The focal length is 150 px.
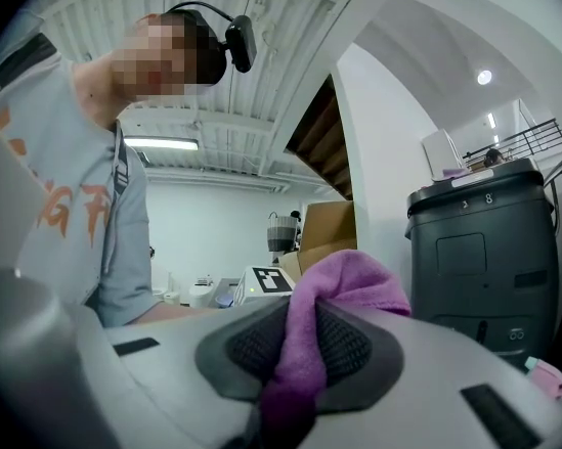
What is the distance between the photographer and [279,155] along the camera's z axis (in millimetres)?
2370

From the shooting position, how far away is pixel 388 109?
3.118ft

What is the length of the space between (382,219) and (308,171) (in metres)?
2.503

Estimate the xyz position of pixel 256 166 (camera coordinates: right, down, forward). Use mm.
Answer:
(-512, -1171, 3007)

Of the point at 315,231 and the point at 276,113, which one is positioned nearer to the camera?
the point at 315,231

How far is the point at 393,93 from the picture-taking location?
114.1 cm

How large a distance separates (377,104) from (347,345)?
1.510 metres

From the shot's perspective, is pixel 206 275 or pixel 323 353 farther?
pixel 206 275

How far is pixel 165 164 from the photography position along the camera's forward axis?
112.64 inches

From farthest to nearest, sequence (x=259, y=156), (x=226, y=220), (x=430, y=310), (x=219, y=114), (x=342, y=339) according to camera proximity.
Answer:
(x=226, y=220), (x=259, y=156), (x=219, y=114), (x=430, y=310), (x=342, y=339)

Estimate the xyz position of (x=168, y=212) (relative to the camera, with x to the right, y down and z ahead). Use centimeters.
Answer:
(-237.9, -24.2, 294.1)

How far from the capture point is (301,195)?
378.7 centimetres

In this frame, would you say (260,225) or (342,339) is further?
(260,225)

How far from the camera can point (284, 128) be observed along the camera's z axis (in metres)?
1.773

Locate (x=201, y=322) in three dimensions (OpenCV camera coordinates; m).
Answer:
(-0.040, 0.047, 0.065)

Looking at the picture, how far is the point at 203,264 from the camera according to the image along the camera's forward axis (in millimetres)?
2977

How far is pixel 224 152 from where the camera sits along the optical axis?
2.624m

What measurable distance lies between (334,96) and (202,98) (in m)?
1.573

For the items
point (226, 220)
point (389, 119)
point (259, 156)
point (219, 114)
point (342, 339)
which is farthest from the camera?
point (226, 220)

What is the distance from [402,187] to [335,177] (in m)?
1.661

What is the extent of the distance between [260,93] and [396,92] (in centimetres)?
166.8

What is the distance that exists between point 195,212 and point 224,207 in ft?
2.083

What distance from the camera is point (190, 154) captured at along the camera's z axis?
8.680ft
